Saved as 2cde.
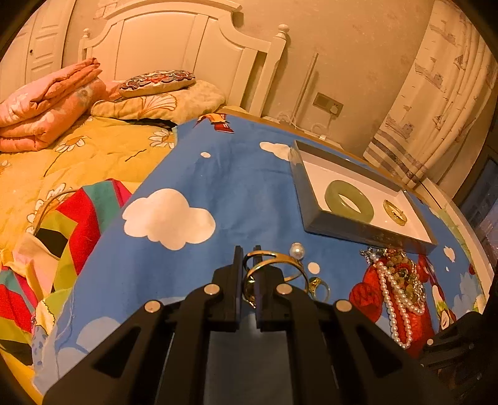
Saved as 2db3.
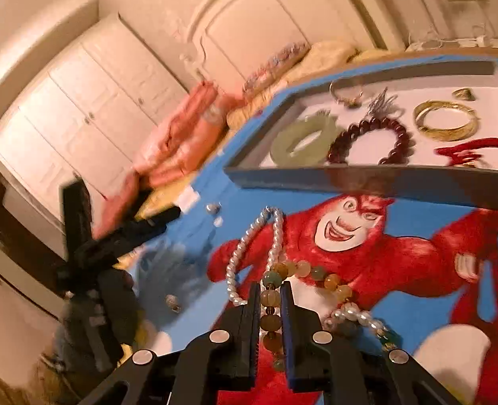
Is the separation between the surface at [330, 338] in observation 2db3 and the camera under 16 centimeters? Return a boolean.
True
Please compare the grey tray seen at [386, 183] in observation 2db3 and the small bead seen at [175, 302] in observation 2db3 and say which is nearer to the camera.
The grey tray.
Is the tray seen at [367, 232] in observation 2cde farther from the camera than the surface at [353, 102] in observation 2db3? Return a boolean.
False
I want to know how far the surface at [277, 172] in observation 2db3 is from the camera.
Around 21.6 centimeters.
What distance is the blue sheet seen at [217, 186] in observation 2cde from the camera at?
Around 20.0 centimeters.
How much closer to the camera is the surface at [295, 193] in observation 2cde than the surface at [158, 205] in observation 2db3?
92.5 centimeters.
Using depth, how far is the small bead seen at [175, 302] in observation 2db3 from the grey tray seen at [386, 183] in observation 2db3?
Around 21.3 centimeters.
